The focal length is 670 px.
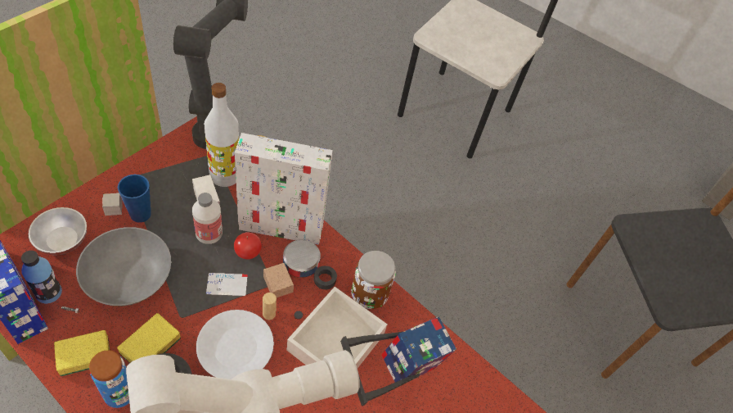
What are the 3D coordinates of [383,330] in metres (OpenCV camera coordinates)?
(0.036, 0.265, 1.428)

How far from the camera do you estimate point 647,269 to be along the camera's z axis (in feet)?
7.26

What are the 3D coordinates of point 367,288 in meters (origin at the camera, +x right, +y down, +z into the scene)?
(0.003, 0.176, 1.429)

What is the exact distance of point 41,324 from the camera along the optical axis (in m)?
1.36

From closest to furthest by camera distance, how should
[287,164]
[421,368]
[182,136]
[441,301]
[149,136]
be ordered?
[421,368]
[287,164]
[182,136]
[149,136]
[441,301]

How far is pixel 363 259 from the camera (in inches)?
56.51

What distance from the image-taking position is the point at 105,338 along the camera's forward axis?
135.5 centimetres

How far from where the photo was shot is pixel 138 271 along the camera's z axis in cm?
148.2

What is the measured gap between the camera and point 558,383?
243.4 cm

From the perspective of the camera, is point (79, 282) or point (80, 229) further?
point (80, 229)

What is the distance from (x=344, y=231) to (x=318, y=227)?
3.870 ft

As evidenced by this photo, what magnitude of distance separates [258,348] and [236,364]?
2.18 inches

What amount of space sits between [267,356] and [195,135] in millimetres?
620

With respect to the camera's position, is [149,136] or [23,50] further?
[149,136]

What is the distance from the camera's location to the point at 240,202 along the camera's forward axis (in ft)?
4.89

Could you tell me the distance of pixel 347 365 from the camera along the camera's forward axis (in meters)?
1.06

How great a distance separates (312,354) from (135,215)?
0.53 m
